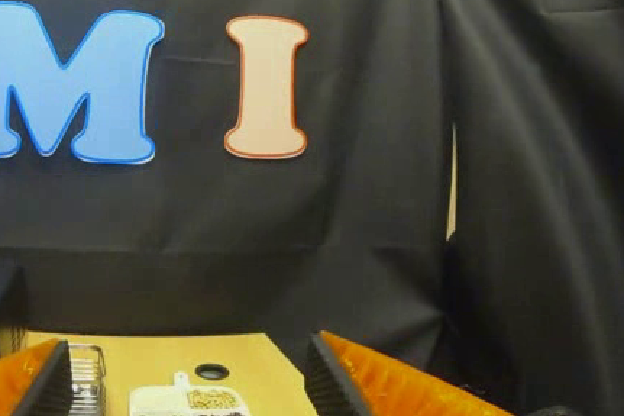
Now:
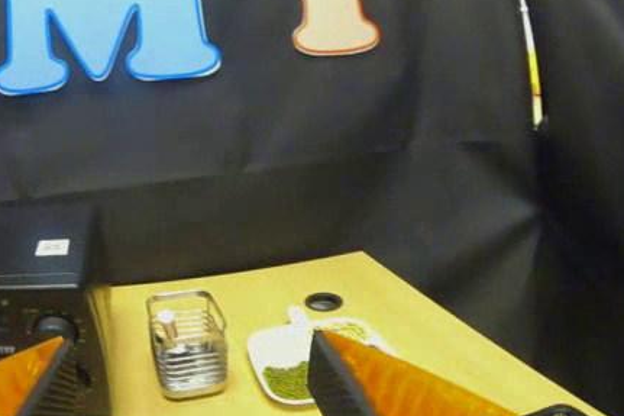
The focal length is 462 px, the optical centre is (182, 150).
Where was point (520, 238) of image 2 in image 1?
[419, 337]
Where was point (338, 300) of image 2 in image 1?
[225, 372]
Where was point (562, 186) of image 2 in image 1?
[463, 295]
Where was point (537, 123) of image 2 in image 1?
[449, 236]
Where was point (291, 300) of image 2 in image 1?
[180, 366]
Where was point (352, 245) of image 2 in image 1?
[255, 327]
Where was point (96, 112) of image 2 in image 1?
[39, 182]
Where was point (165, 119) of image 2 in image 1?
[97, 197]
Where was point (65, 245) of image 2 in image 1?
out of view
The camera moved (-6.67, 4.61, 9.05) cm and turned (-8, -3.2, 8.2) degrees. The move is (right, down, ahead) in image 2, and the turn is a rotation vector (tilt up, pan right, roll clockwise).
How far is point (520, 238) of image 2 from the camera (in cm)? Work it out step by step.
Same point in image 1: (419, 337)
Lens distortion: too large to triangulate
Estimated depth: about 66.4 cm
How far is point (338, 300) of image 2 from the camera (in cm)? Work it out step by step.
Same point in image 1: (225, 372)
Lens distortion: too large to triangulate
Estimated depth: about 57.5 cm
